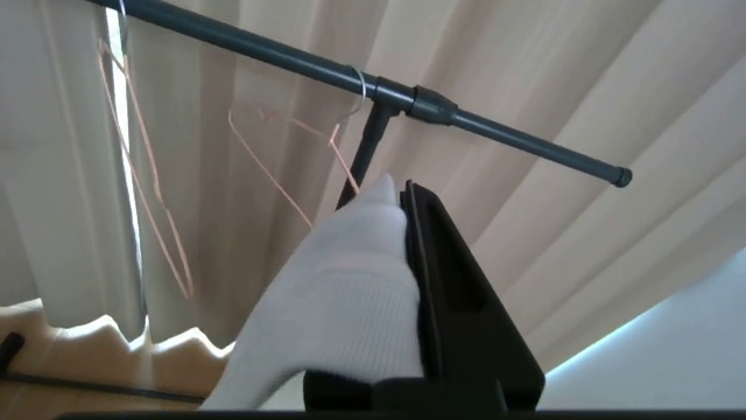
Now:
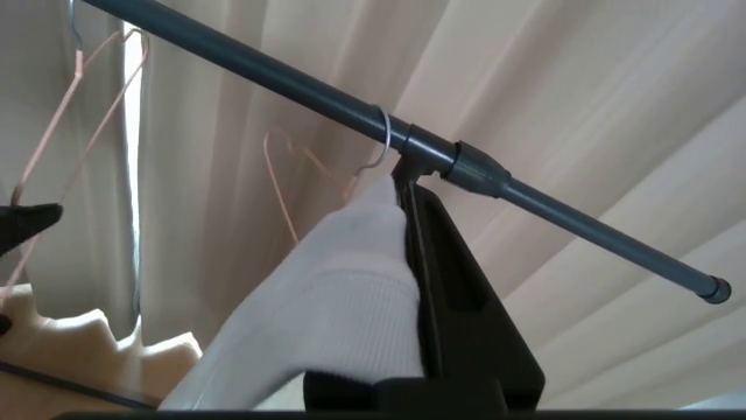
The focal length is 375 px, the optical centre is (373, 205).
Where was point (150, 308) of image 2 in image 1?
[157, 306]
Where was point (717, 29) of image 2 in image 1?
out of view
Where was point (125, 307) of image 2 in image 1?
[132, 308]
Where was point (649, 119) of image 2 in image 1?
[574, 55]
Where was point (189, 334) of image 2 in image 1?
[196, 329]
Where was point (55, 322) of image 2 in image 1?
[67, 331]
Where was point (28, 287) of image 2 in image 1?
[36, 302]
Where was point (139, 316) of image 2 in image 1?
[146, 316]
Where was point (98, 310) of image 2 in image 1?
[107, 316]
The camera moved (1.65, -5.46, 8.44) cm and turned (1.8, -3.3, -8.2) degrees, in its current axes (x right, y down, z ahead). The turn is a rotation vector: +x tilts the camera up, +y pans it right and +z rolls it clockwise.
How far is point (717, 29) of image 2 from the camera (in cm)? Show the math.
Match in image 1: out of view, so can't triangulate
Depth ≈ 40.5 cm
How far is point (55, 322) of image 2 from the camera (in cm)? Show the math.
Match in image 1: (67, 331)
Lens distortion: too large to triangulate
Depth ≈ 110.2 cm
